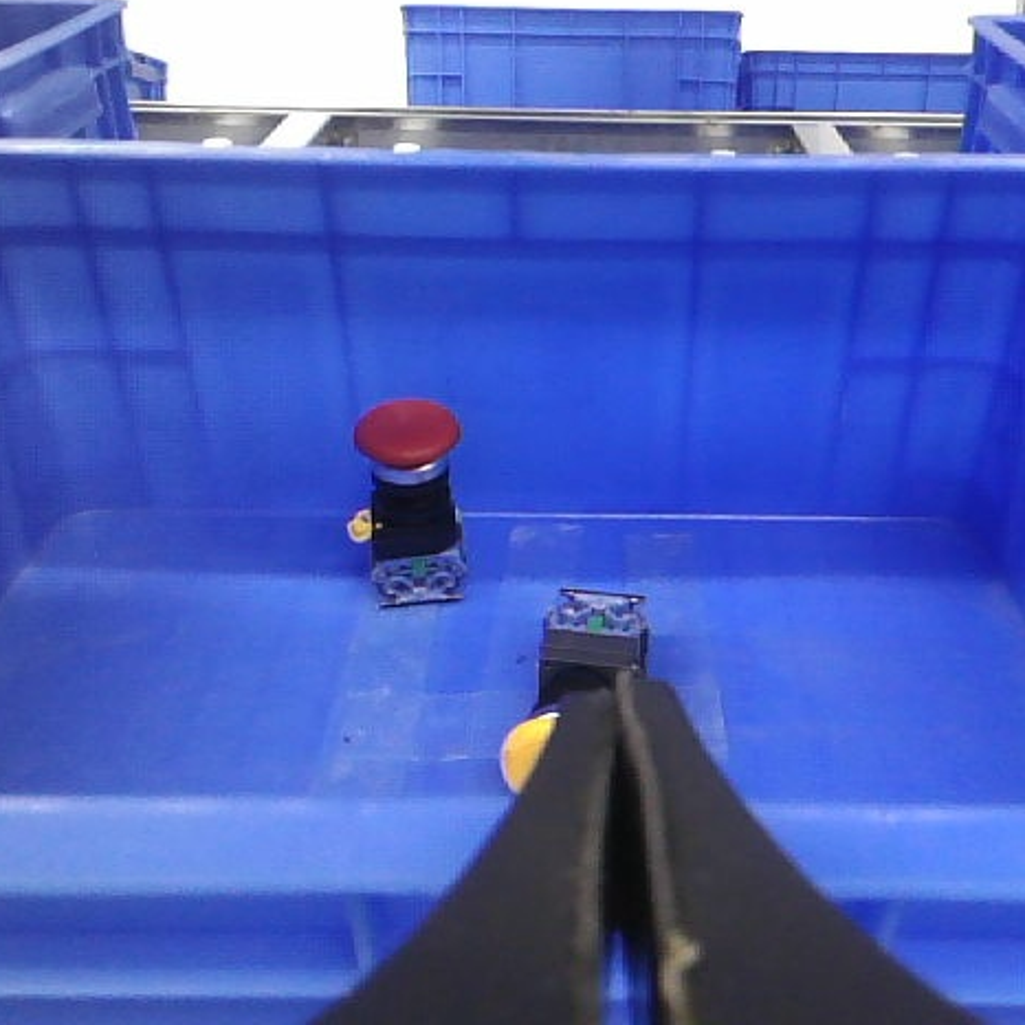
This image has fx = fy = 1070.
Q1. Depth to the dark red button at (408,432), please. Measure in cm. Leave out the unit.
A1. 36.5

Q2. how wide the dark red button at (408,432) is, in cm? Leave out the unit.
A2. 3.5

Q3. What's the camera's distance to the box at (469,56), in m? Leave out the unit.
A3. 1.017

